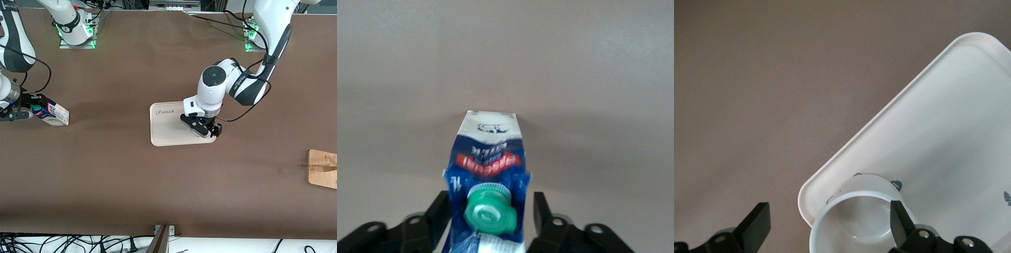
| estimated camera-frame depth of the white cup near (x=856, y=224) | 25 cm |
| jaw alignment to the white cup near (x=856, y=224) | 2 cm to the right, 6 cm down |
